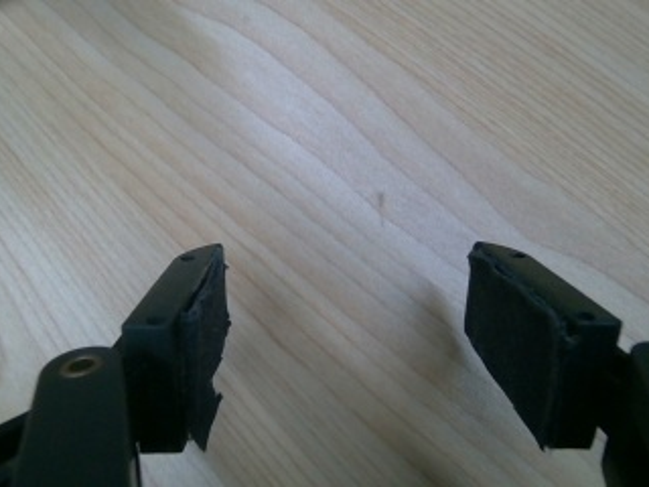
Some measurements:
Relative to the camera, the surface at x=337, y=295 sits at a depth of 4.6 inches.
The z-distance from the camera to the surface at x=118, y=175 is 5.0 inches.
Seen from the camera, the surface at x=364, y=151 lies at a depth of 5.2 inches.
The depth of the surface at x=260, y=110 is 5.3 inches.
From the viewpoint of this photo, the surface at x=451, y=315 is 4.6 inches away.
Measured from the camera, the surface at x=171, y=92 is 5.3 inches away.
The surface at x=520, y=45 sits 5.7 inches from the camera.
